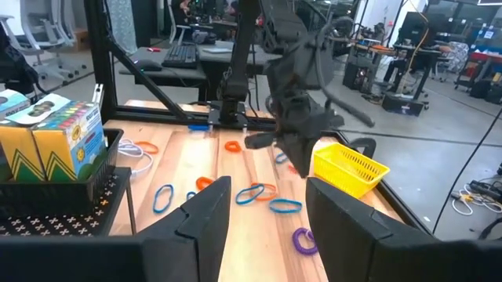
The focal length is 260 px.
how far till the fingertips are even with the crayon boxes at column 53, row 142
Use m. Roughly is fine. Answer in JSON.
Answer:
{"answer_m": 0.10}
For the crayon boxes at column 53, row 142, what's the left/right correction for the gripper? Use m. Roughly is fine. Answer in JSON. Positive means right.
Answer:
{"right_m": -0.18}
